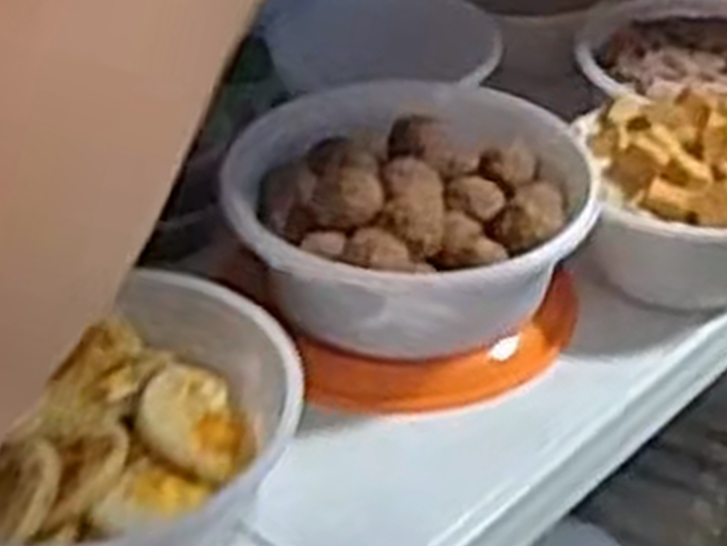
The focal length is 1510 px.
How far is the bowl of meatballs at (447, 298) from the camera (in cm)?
101.2
